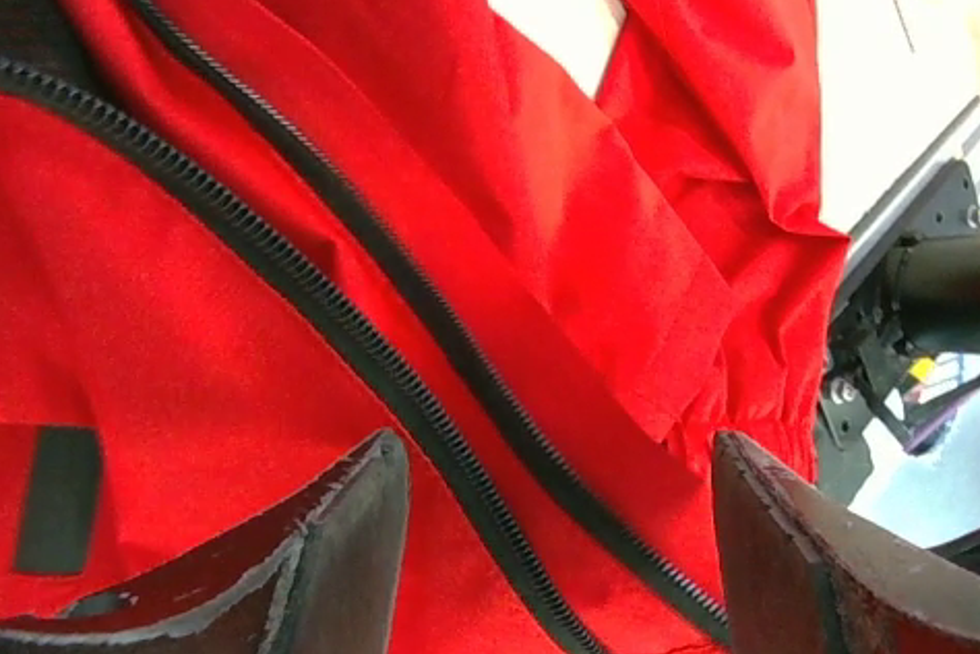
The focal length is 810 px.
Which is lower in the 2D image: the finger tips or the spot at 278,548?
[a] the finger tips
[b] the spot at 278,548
[b] the spot at 278,548
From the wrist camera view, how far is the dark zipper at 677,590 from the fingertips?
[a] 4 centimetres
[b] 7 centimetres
[a] 4 centimetres
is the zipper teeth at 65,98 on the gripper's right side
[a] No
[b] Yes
[a] No
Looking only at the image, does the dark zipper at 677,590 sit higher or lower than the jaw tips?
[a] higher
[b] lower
[b] lower
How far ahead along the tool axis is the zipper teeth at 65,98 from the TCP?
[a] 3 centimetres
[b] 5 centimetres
[a] 3 centimetres
